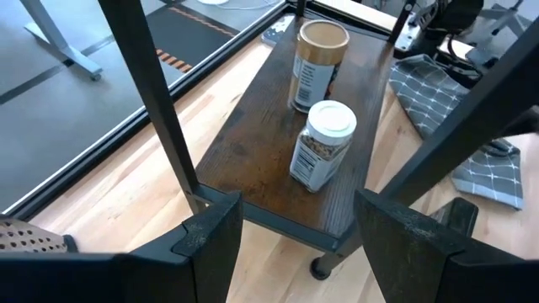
Q1. Against the tan-lidded jar seen at (317, 62), is the white-capped jar seen at (324, 145) down or up in the picture?
A1. down

Q2. Check this for me: is the tan-lidded jar seen at (317, 62) wider than 8.2 cm? Return a boolean.
A2. false

